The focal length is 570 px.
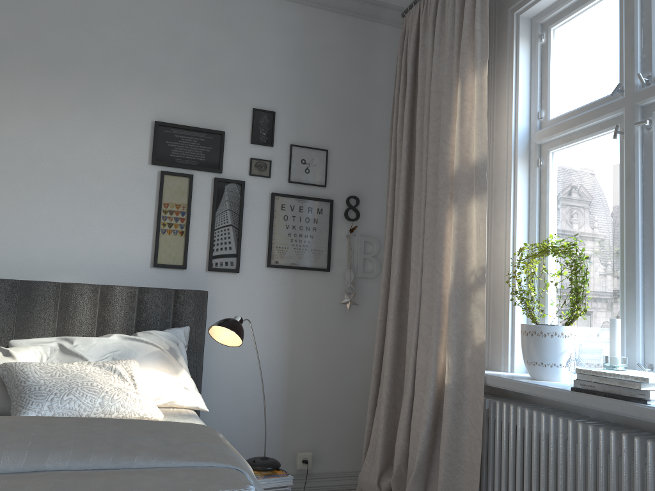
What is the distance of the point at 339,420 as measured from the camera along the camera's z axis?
10.5 ft

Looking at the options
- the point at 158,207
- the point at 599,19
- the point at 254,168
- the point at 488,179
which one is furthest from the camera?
the point at 254,168

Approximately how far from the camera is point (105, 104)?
9.47 ft

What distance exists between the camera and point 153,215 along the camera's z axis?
2926mm

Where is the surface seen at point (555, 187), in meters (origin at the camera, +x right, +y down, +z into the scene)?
(0.98, -0.30, 2.43)

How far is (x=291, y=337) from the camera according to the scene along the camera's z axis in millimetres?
3130

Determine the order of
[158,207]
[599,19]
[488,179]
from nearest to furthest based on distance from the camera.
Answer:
[599,19] < [488,179] < [158,207]

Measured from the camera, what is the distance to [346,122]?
335 cm

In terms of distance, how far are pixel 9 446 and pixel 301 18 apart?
2.72 meters

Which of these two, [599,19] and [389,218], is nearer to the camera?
[599,19]

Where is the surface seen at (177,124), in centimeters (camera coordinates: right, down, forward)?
(-79, -69, 299)

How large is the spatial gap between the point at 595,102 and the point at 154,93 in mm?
2115

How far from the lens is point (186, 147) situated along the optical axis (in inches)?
118

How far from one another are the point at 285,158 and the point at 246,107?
35 centimetres

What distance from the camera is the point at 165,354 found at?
99.3 inches

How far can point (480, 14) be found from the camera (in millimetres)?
2441

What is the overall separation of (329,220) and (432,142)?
32.2 inches

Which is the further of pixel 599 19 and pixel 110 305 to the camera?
pixel 110 305

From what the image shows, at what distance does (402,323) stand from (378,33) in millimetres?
1812

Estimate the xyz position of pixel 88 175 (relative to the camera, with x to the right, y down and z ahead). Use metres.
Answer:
(-1.19, -0.40, 2.83)

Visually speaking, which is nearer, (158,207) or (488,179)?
(488,179)

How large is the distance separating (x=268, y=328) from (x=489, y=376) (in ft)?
4.19

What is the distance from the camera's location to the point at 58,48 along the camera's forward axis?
283cm
